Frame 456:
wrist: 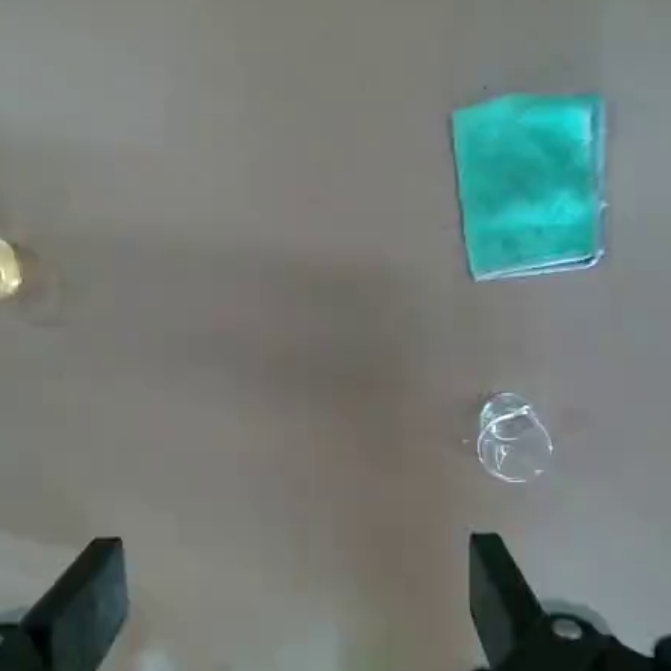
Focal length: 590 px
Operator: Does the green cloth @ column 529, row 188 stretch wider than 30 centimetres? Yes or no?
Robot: no
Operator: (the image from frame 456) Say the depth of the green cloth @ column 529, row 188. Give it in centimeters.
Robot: ~48.7 centimetres
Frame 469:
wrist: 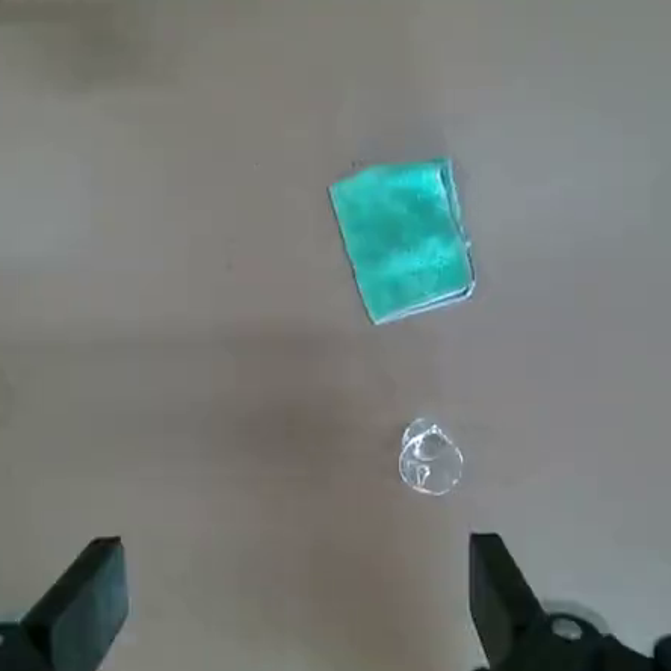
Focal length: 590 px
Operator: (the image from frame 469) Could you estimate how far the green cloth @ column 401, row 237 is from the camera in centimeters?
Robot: ~57.4 centimetres
